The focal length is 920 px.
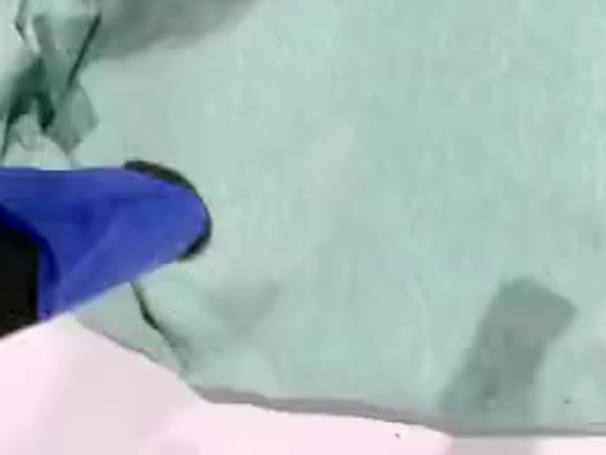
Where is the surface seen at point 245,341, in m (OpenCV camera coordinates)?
(-0.011, 0.021, 0.168)

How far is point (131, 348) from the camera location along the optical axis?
0.183 m

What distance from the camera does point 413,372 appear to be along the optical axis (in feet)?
0.496

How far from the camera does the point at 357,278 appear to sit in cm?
15.3

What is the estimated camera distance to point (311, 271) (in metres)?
0.157

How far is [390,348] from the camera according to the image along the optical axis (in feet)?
0.502

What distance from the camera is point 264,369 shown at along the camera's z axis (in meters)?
0.166

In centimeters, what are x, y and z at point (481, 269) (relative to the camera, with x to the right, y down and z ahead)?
(2.8, 0.7, 14.5)

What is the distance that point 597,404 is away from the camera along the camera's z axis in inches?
5.35

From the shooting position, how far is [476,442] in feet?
0.480

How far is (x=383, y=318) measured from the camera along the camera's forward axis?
154 mm

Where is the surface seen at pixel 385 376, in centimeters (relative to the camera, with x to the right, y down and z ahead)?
(1.4, 2.5, 15.4)
